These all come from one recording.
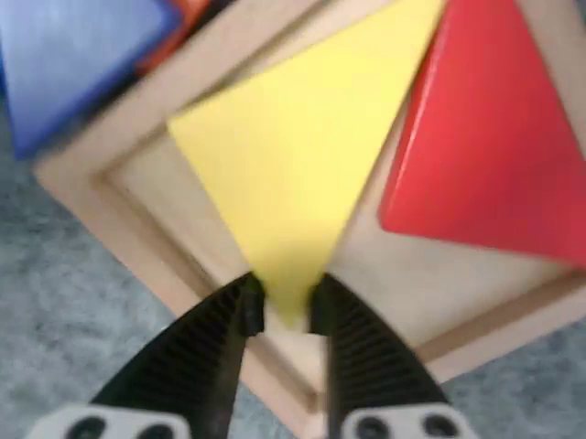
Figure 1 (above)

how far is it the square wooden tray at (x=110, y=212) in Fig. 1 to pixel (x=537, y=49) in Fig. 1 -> Approximately 4.6 in.
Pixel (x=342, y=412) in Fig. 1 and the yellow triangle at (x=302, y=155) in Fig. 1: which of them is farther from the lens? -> The yellow triangle at (x=302, y=155) in Fig. 1 is further away.
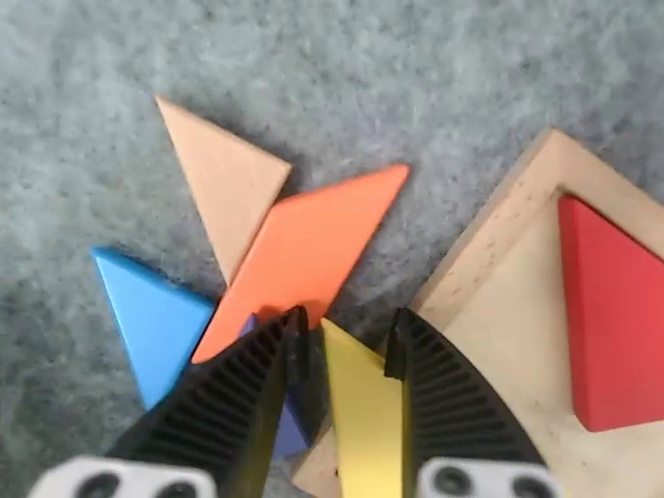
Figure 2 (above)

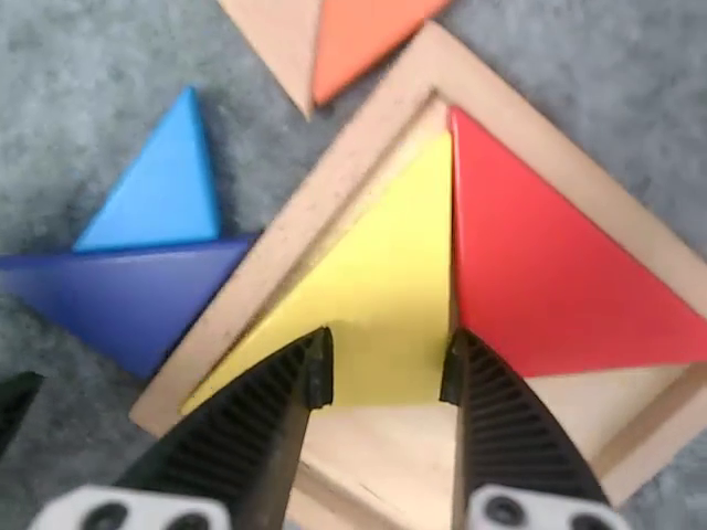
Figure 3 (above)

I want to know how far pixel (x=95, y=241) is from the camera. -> 5.0 in from the camera.
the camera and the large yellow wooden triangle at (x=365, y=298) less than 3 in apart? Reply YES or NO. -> NO
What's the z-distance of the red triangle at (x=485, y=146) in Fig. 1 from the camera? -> 4.3 in from the camera.
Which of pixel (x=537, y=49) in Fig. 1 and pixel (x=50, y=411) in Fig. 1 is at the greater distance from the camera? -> Looks like pixel (x=50, y=411) in Fig. 1.
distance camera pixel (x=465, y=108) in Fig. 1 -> Its depth is about 4.2 in.
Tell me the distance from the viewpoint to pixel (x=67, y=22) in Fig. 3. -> I'd say 4.9 in.
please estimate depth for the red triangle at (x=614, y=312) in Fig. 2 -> The red triangle at (x=614, y=312) in Fig. 2 sits about 5.2 in away.
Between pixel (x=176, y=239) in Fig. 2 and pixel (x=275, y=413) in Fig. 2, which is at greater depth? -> Pixel (x=176, y=239) in Fig. 2 sits farther back.
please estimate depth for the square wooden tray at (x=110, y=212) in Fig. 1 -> Estimated at 4.6 in.
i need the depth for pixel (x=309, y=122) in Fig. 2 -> About 5.6 in.
